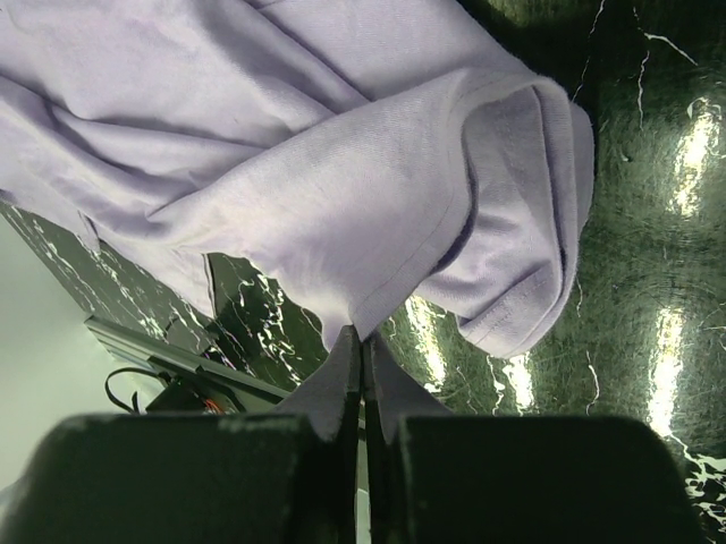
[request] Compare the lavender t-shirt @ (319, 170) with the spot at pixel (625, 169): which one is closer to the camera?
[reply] Pretty sure it's the spot at pixel (625, 169).
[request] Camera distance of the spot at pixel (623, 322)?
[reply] Depth: 19.6 cm.
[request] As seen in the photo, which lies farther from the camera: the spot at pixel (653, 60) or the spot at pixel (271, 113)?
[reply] My answer is the spot at pixel (271, 113).
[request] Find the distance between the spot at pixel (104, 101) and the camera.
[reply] 28.8 cm from the camera.
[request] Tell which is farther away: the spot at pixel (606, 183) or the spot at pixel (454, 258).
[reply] Probably the spot at pixel (454, 258).
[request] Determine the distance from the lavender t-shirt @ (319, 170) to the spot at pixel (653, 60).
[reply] Around 12.7 cm.
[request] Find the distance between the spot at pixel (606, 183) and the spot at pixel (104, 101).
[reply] My estimate is 30.0 cm.
